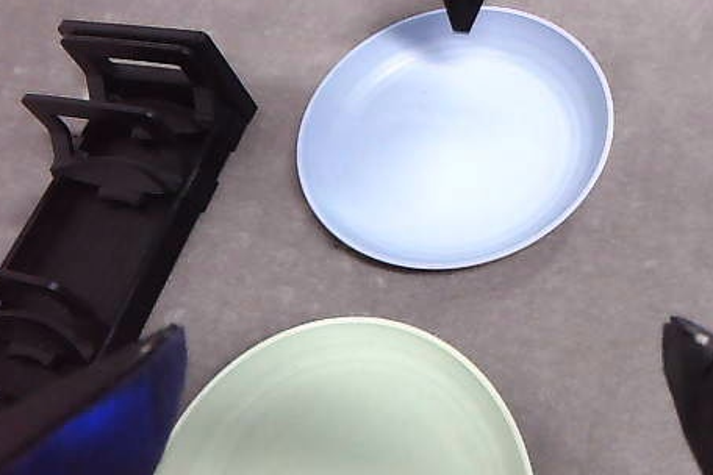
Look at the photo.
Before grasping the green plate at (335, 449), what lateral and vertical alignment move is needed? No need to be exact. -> Left by 5 centimeters, down by 18 centimeters
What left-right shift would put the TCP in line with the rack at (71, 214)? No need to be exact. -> Left by 25 centimeters
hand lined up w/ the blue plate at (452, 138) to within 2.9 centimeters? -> No
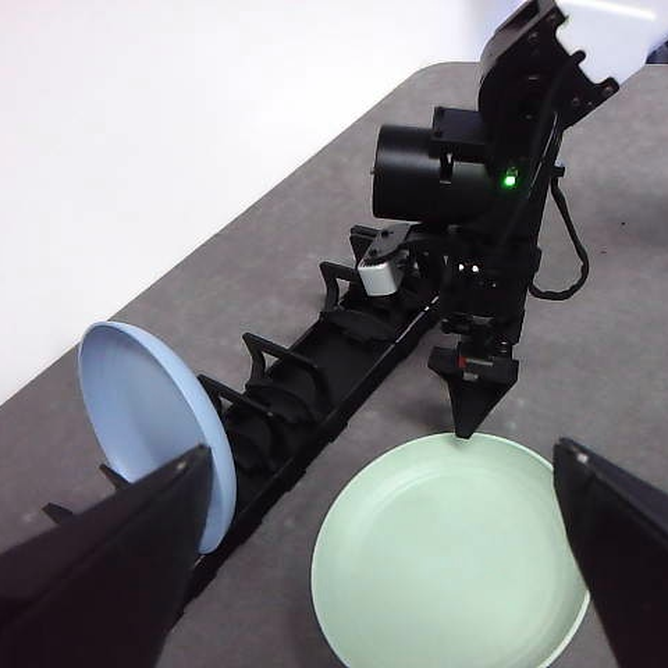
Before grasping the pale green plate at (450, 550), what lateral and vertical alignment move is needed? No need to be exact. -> Right by 5 centimeters, down by 24 centimeters
